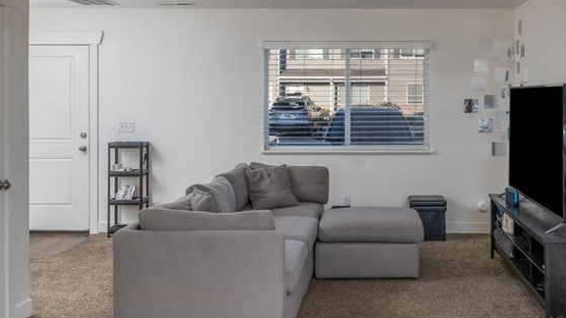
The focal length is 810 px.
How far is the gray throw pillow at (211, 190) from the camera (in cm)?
513.7
